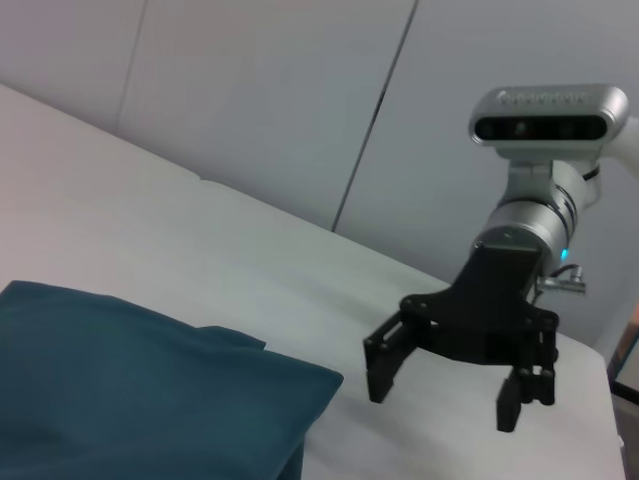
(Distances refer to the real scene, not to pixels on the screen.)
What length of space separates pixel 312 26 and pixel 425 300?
625 mm

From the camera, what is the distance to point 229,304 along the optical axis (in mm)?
596

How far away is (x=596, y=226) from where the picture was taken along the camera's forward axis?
2.834ft

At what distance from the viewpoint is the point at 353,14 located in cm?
91.1

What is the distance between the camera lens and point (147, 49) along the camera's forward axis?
1018 millimetres

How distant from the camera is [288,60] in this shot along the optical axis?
953 millimetres

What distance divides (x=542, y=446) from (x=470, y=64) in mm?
522

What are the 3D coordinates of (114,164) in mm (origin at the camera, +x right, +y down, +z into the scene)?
(-275, -101, 895)

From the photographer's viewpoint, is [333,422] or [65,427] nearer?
[65,427]

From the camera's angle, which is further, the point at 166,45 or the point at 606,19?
the point at 166,45

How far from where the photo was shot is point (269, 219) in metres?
0.899

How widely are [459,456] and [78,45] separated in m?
0.877

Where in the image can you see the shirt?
(119,401)

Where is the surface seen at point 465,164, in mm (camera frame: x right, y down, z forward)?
(199, -103, 904)

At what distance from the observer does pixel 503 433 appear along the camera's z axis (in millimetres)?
539

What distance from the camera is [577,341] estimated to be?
898 millimetres

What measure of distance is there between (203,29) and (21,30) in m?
0.322

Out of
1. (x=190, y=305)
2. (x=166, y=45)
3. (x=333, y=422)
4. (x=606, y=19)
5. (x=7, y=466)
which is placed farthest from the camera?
(x=166, y=45)
